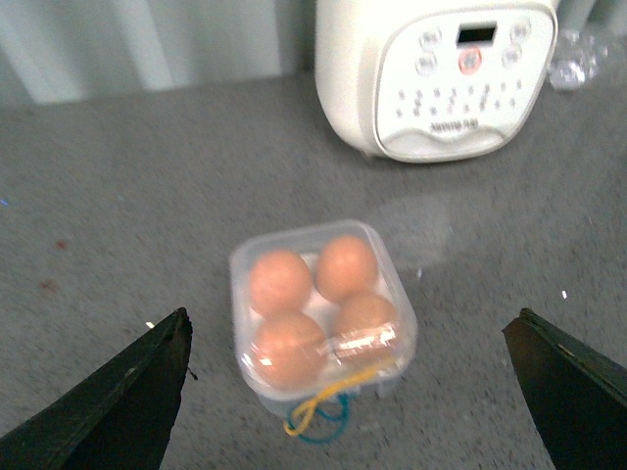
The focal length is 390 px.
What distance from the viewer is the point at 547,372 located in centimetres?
8.5

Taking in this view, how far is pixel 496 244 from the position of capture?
327 millimetres

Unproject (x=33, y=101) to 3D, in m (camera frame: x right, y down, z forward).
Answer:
(-0.376, -0.188, 0.521)

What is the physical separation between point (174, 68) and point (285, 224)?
33.1 cm

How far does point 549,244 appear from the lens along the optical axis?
1.067 ft

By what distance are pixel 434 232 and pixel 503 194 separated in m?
0.092

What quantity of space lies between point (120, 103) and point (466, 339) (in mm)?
508

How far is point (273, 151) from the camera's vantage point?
16.88 inches

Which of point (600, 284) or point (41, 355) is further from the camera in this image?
point (600, 284)

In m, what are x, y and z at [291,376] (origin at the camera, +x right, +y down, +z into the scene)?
(-0.011, 0.071, 0.203)

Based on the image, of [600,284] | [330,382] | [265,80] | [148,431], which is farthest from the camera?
[265,80]

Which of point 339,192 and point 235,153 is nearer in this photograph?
point 339,192

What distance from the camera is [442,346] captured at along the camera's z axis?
0.262m

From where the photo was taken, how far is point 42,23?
0.462 m

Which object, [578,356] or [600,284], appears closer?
[578,356]

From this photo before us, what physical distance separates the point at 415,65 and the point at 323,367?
9.57 inches

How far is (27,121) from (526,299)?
0.588m

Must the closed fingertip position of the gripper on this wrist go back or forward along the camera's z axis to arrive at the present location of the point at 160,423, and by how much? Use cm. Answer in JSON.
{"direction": "back", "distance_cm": 1.8}

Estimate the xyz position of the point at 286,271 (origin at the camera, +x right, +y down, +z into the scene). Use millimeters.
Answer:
(-15, 18, 229)

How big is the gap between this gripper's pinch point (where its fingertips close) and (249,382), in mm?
132

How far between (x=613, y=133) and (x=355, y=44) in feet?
1.087

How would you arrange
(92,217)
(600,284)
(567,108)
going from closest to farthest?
(600,284), (92,217), (567,108)

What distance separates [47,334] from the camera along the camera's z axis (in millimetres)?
272

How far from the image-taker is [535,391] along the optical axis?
0.090m

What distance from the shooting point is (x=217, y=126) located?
470 mm

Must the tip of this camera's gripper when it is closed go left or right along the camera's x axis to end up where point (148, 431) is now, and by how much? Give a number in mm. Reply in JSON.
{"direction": "left", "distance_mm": 42}

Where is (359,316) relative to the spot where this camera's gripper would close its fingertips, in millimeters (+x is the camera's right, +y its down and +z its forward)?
(16, 20, 110)
